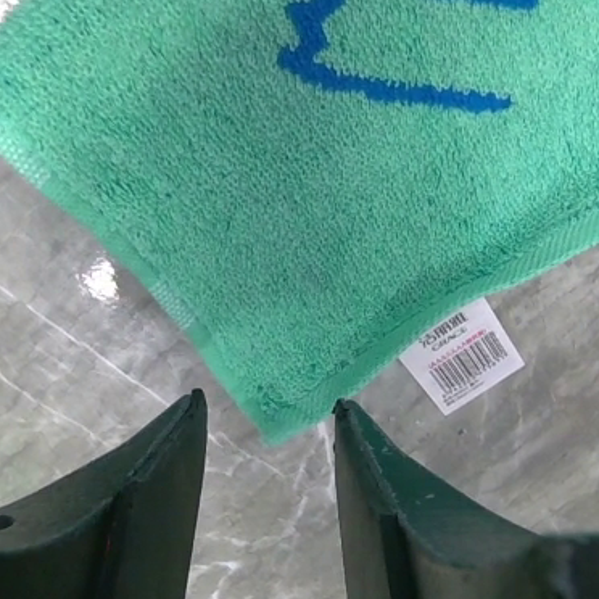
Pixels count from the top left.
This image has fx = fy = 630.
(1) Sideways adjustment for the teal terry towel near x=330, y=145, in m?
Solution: Right by 0.014 m.
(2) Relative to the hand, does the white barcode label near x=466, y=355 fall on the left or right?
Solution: Right.
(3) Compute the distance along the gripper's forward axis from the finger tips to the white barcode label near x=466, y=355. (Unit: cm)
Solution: 3.8 cm.
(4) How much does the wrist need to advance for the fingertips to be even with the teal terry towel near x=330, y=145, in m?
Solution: 0.047 m.
